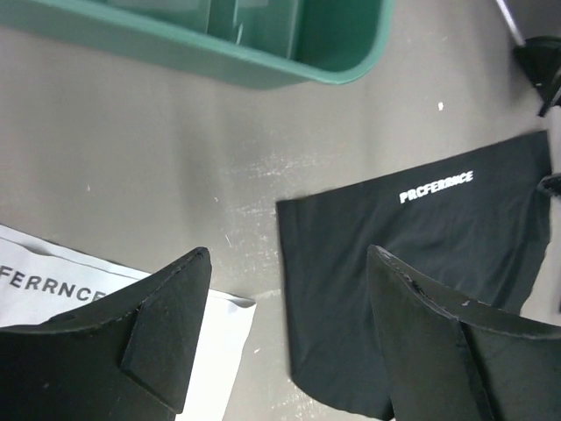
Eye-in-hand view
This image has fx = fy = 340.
Q: Distance of the spot at (119, 303) from the lens in centimetres? Return JSON.
A: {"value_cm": 9}
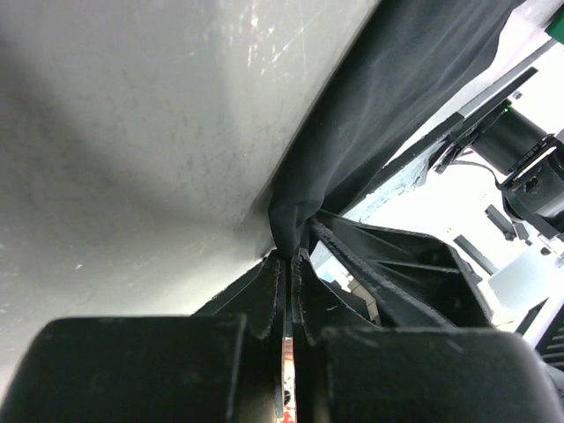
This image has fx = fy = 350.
Q: Distance of the spot at (382, 85) from the lens in centimetres? Return JSON.
A: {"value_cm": 11}
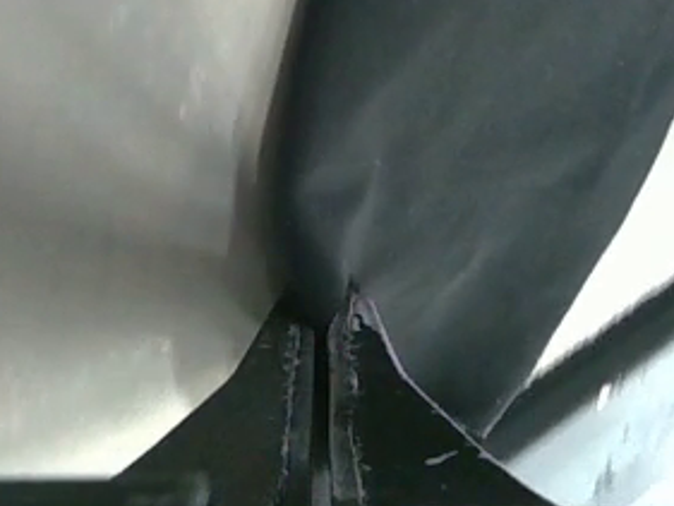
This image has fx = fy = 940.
Q: Distance of the spot at (670, 389) from the lens in centimetres? Return JSON.
A: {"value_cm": 32}
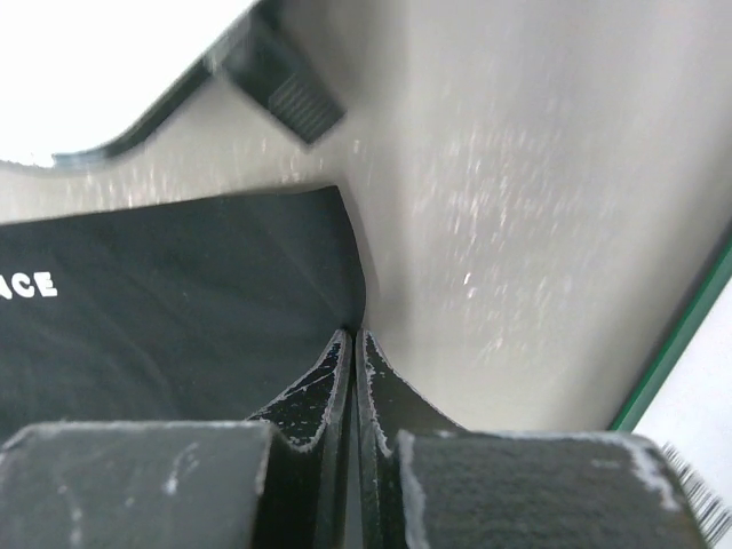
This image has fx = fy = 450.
Q: Distance of the spot at (655, 331) from the lens in centimetres? Return JSON.
A: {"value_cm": 15}
